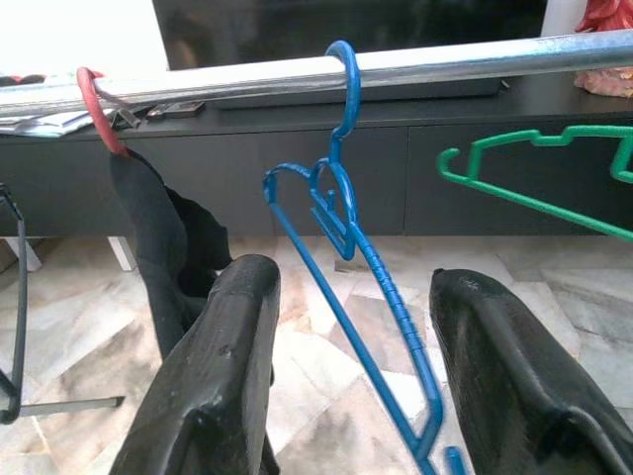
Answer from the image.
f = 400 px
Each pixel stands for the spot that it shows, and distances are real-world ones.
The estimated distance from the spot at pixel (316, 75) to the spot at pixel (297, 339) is 98 centimeters.
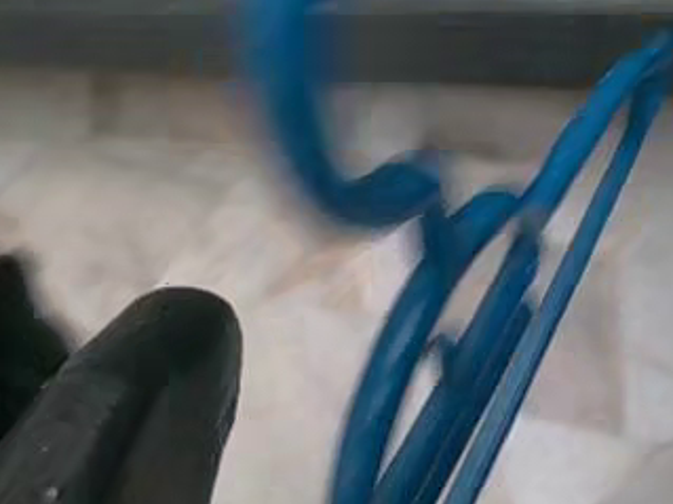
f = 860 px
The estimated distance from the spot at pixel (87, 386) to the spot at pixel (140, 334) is 1 centimeter.
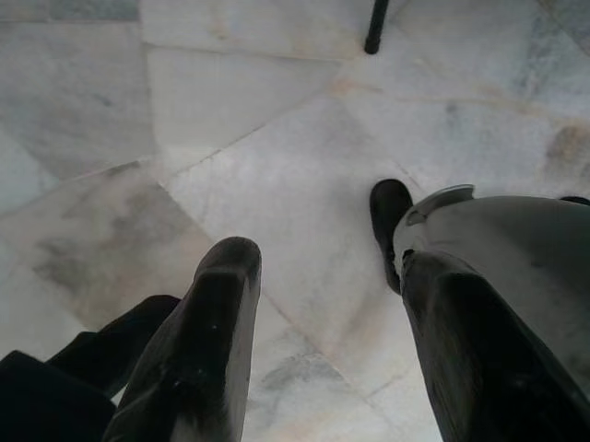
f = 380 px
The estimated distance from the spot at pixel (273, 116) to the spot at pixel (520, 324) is 62 centimeters.
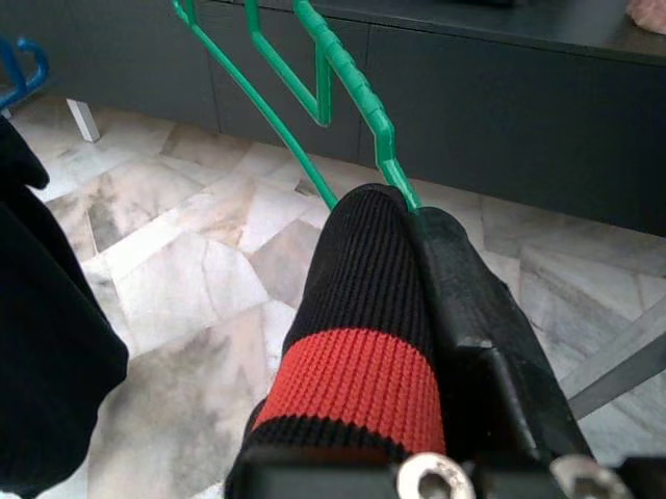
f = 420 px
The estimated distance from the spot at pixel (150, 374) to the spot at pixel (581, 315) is 96 centimeters.
